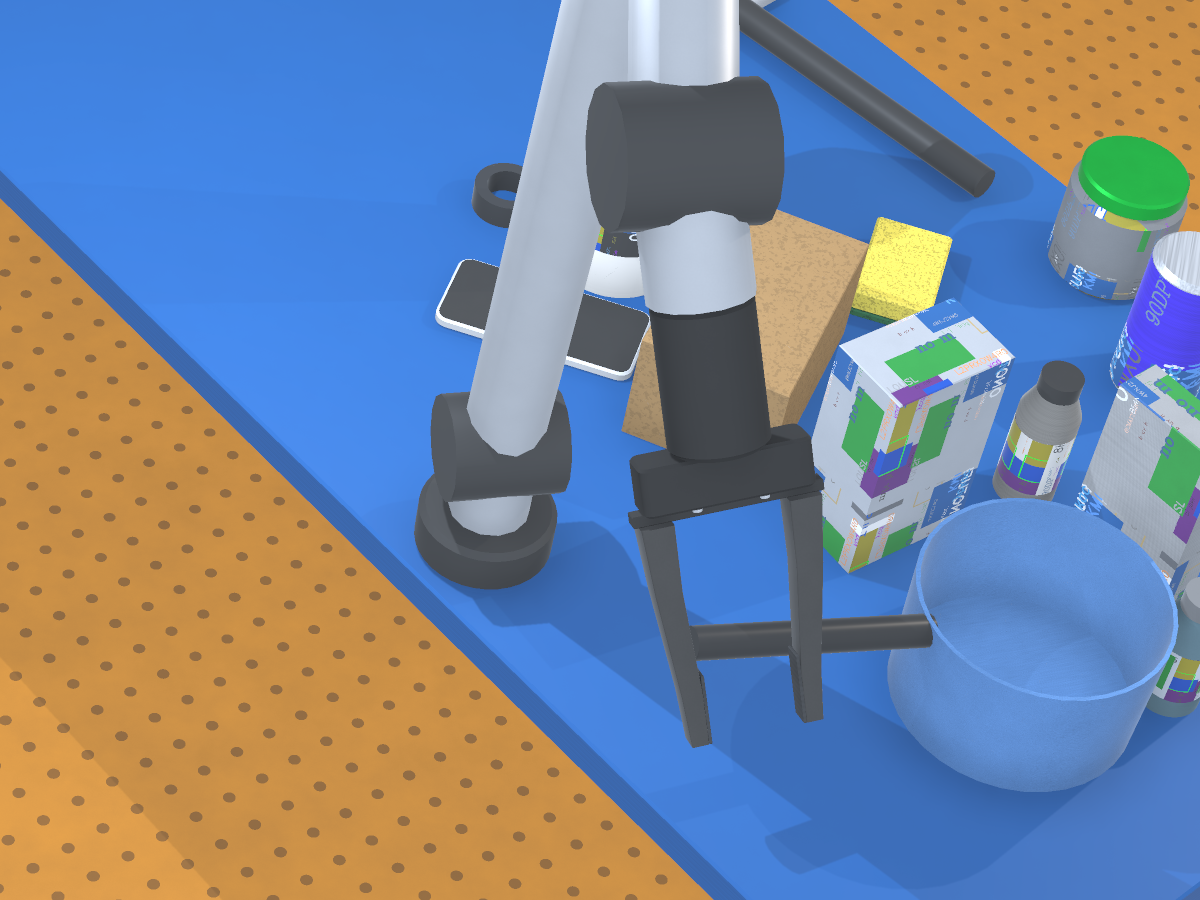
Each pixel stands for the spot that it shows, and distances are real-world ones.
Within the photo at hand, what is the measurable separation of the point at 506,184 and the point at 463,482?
40.4cm

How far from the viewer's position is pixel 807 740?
2033mm

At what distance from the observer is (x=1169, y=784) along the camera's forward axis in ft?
6.74

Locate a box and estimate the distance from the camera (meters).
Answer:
(905, 429), 2.049 meters

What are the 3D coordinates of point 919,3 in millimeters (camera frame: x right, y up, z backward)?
(361, 504, -3604)

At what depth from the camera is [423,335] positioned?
2235 mm

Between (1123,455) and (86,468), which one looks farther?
(86,468)

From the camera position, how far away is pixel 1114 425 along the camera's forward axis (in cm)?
208.3

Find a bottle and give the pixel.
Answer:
[1041, 435]

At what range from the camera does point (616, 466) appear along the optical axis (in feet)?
7.14

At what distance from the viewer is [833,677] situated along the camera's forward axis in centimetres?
207.3

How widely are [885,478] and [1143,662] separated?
0.675ft

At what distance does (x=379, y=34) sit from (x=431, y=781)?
0.66m

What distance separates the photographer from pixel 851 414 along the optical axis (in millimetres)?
2071

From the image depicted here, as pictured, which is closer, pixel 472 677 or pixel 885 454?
pixel 885 454

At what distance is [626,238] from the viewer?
225.1cm

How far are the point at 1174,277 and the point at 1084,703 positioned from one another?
1.261 ft

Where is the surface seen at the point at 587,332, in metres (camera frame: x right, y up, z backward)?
(-0.009, 0.083, -2.251)

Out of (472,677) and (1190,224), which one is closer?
(472,677)
